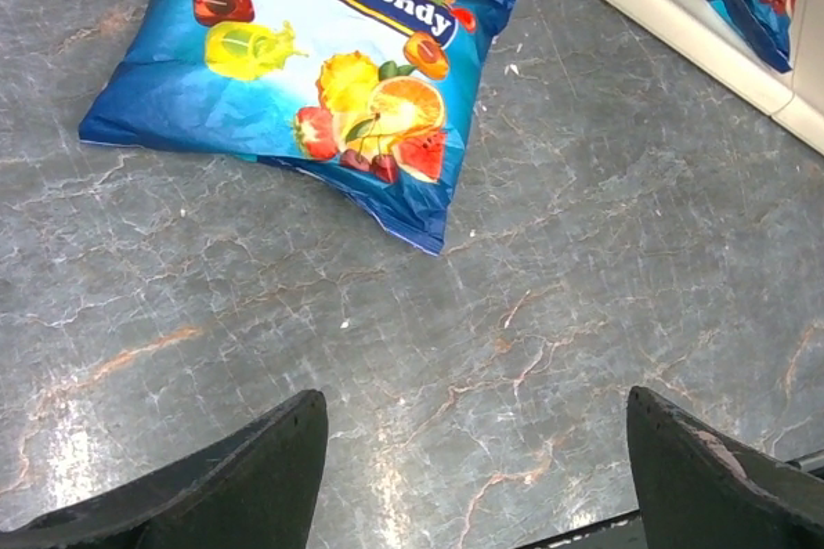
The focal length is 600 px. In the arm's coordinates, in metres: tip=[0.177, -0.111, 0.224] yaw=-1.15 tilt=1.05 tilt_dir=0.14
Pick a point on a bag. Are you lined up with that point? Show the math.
Bag: at (315, 85)
Spot straight below the gripper: (311, 398)
Error right in the image ~ -0.011 m
Error up in the image ~ 0.164 m
Image right, in the arm's axes = (cos(yaw), sin(yaw)) = (cos(-1.15), sin(-1.15)) = (0.408, -0.913)
Image up, in the arm's axes = (-sin(yaw), cos(yaw)) = (0.913, 0.408)
Move = error right * image right + error up * image up = -0.011 * (0.408, -0.913) + 0.164 * (0.913, 0.408) = (0.145, 0.077) m
New position = tip + move = (0.177, -0.111) + (0.145, 0.077) = (0.322, -0.034) m
Length of the move = sqrt(0.145**2 + 0.077**2) = 0.164 m
Lined up (within 0.02 m)? 0.164 >= 0.02, so no
